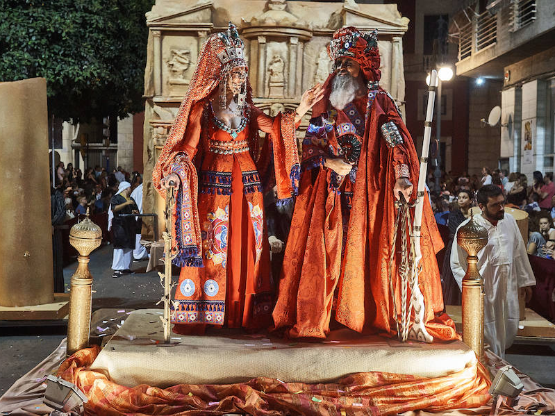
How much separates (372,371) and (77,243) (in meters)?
2.04

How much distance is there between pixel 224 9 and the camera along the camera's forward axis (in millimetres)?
9367

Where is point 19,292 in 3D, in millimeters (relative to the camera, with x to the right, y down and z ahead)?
(-2481, 816, 6230)

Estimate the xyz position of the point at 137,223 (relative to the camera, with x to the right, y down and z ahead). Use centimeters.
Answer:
(-223, 26, 1037)

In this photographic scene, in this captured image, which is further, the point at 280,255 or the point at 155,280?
the point at 155,280

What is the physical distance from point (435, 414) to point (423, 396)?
0.12 metres

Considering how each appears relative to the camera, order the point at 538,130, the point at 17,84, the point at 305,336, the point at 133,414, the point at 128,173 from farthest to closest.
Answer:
the point at 128,173 > the point at 538,130 > the point at 17,84 > the point at 305,336 > the point at 133,414

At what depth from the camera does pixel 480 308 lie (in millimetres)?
4222

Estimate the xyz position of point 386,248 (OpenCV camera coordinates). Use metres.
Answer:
(0.72, 0.27, 4.30)

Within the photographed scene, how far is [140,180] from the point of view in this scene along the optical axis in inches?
532

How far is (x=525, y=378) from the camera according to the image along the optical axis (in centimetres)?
439

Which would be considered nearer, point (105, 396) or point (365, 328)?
point (105, 396)

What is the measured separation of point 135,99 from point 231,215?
10679 mm

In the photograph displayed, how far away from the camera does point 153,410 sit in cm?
364

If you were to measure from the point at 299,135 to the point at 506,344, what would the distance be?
175 inches

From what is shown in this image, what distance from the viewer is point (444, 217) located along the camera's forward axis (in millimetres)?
8839

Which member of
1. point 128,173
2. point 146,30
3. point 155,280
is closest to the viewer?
point 155,280

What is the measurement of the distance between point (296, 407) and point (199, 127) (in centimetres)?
197

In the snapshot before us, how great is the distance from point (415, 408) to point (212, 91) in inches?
96.5

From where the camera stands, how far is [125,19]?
12141 mm

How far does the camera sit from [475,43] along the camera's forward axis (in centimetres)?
1919

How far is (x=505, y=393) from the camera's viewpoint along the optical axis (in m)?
3.58

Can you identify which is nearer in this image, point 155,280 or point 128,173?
point 155,280
